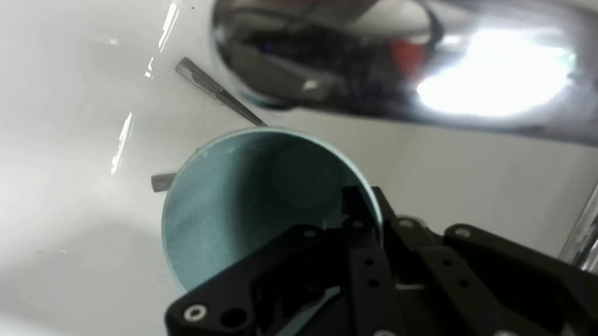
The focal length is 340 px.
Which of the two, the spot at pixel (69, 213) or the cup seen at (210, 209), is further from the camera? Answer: The spot at pixel (69, 213).
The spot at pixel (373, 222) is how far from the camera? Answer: 5.3 inches.
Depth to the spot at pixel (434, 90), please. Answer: 2.7 inches.
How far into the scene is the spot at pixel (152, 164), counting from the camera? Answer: 15.8 inches.
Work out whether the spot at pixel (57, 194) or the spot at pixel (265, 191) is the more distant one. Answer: The spot at pixel (57, 194).
